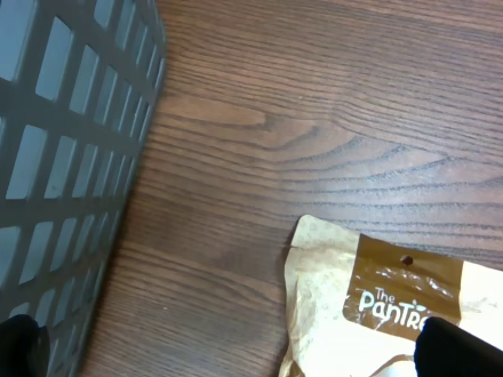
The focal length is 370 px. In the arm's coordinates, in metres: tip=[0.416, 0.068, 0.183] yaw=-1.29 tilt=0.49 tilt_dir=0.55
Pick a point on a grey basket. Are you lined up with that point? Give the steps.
Grey basket: pixel (8, 86)
Where the gripper would land: (252, 256)
Offset right in the image ~ -0.065 m
Offset up in the image ~ 0.070 m
Image right, in the arm's axes = (cos(yaw), sin(yaw)) = (cos(-1.29), sin(-1.29)) = (0.277, -0.961)
Image up, in the arm's axes = (-sin(yaw), cos(yaw)) = (0.961, 0.277)
Move = offset right * image right + offset up * image up = -0.065 * (0.277, -0.961) + 0.070 * (0.961, 0.277) = (0.049, 0.082) m
Target = tip + move = (0.416, 0.068) + (0.049, 0.082) = (0.465, 0.150) m
Distance to move = sqrt(0.049**2 + 0.082**2) = 0.096 m
Lined up (within 0.02 m)? 0.096 >= 0.02, so no
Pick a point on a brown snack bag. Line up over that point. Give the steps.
Brown snack bag: pixel (369, 286)
Where the gripper would land: (252, 256)
Offset right in the image ~ 0.078 m
Offset up in the image ~ -0.015 m
Image right, in the arm's axes = (cos(yaw), sin(yaw)) = (cos(-1.29), sin(-1.29)) = (0.277, -0.961)
Image up, in the arm's axes = (-sin(yaw), cos(yaw)) = (0.961, 0.277)
Move = offset right * image right + offset up * image up = 0.078 * (0.277, -0.961) + (-0.015) * (0.961, 0.277) = (0.007, -0.079) m
Target = tip + move = (0.416, 0.068) + (0.007, -0.079) = (0.423, -0.011) m
Distance to move = sqrt(0.007**2 + (-0.079)**2) = 0.079 m
Lined up to begin with (within 0.02 m)? 0.079 >= 0.02, so no
